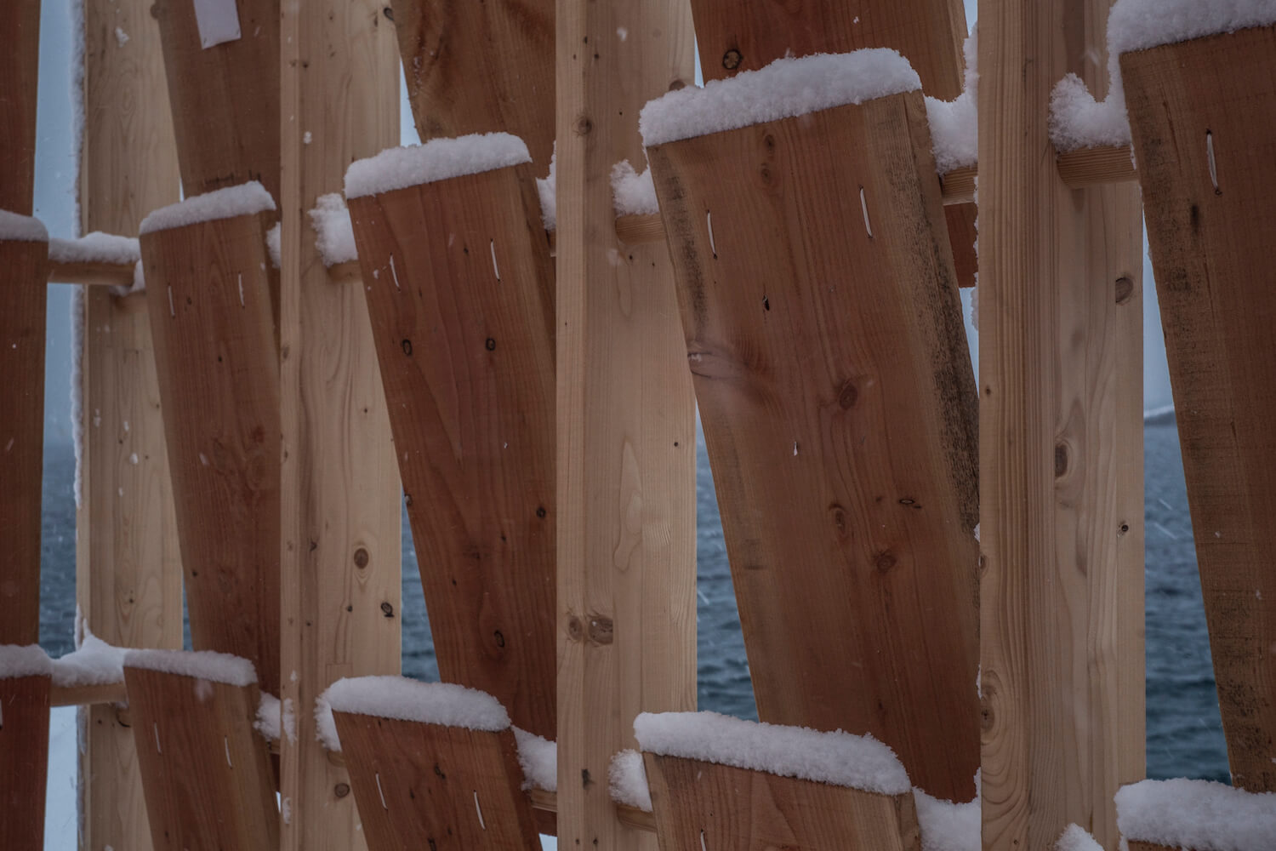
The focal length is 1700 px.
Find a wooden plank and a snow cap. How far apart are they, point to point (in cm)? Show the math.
Wooden plank: at (836, 419), depth ≈ 124.4 cm
Snow cap: at (776, 94), depth ≈ 122.6 cm
Difference across the image ≈ 23.9 cm
Depth difference = 124.4 − 122.6 = 1.8 cm
Straight-line distance = √(difference across the image² + depth difference²) = √(23.9² + 1.8²) = 24.0 cm
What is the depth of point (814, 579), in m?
1.274
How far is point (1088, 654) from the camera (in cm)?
117.9
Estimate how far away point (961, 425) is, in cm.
120.1
